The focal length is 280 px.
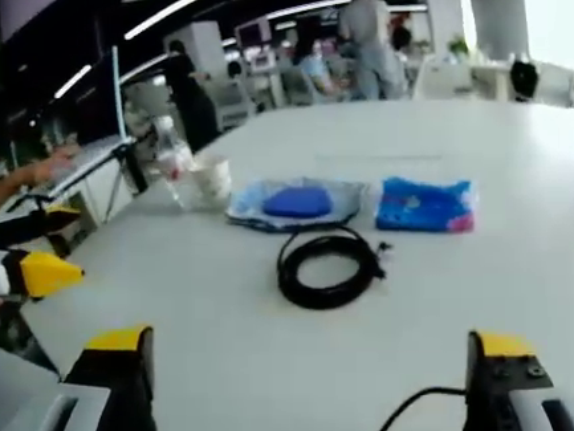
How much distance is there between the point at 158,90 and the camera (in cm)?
411.4

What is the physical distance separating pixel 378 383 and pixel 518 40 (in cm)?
516.7

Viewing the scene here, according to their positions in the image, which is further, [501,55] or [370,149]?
[501,55]

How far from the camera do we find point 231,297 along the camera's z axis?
306 mm

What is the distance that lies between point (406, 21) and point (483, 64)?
300.5 centimetres

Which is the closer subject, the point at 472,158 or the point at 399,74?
the point at 472,158

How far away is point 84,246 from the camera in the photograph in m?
0.509

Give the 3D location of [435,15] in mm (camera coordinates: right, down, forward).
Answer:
(2782, -3860, 3806)

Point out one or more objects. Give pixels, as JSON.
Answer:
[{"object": "cable", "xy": [326, 267]}, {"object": "thin black cord", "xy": [387, 423]}]

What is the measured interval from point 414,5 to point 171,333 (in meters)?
6.300

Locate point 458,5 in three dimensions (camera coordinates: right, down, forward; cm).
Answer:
(318.7, -401.8, 347.6)

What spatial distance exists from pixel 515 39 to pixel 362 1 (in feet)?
10.419

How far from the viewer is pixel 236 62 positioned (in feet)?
9.298

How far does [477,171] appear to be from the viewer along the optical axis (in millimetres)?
407

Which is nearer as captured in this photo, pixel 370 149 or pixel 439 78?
pixel 370 149

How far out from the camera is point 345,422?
164mm

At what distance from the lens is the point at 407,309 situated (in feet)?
0.776

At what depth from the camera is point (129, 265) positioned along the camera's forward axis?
1.324 ft
